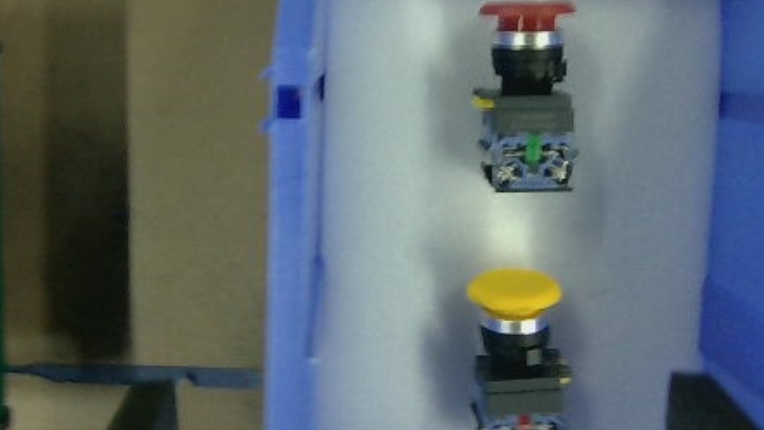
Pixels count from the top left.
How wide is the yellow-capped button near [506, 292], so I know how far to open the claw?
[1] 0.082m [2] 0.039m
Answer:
2
